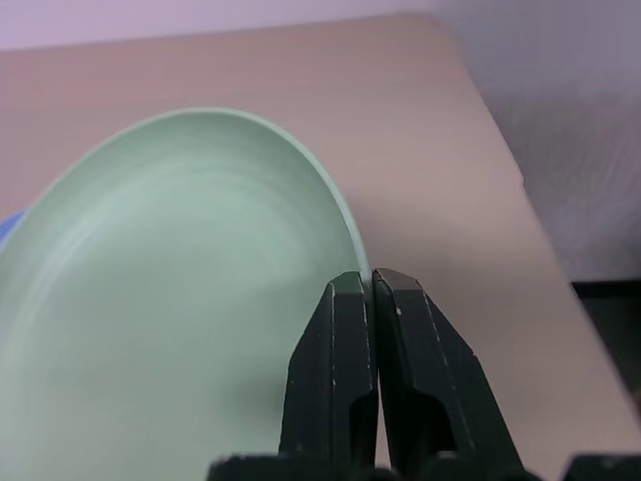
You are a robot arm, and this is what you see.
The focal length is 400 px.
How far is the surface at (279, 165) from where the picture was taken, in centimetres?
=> 13.9 centimetres
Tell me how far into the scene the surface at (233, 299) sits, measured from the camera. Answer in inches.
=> 5.4 inches
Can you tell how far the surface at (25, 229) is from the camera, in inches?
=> 6.8 inches
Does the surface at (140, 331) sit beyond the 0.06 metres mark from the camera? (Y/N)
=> Y
